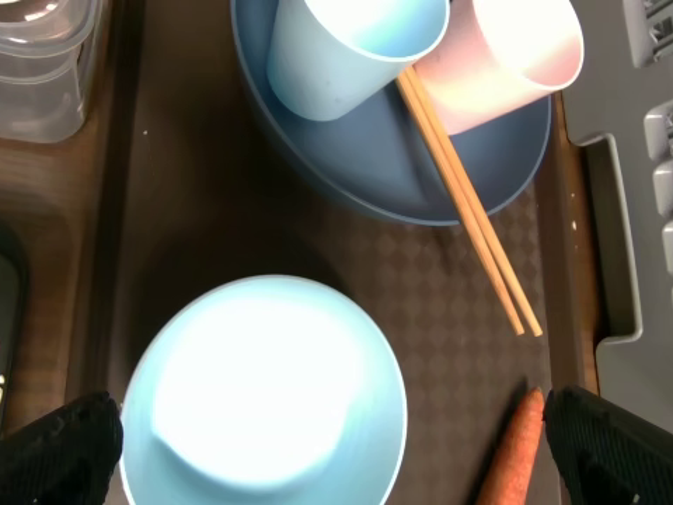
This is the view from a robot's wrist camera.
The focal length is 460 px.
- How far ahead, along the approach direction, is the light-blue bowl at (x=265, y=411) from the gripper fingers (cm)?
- 9.6 centimeters
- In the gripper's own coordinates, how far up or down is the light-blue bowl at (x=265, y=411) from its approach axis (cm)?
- down: 9.6 centimeters
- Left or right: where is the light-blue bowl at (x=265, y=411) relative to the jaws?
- left
